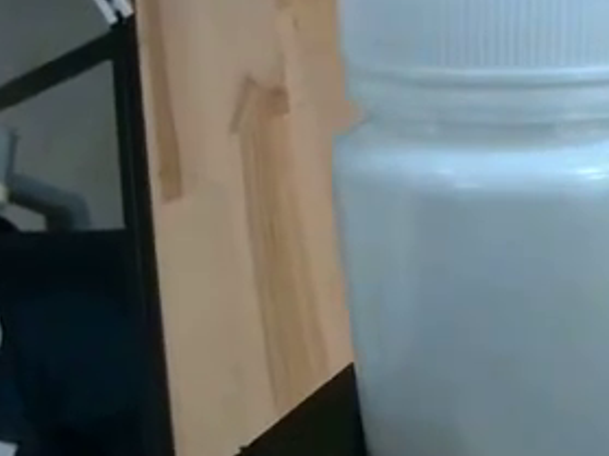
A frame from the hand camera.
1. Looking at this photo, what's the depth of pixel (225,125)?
roughly 16.3 in
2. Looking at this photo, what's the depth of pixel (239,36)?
roughly 16.7 in
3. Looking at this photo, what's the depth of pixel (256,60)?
roughly 16.3 in
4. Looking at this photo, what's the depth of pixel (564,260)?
roughly 2.3 in
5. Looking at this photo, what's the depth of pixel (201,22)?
roughly 17.4 in
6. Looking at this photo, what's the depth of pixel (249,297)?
roughly 14.9 in
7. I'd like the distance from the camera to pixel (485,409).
roughly 2.5 in
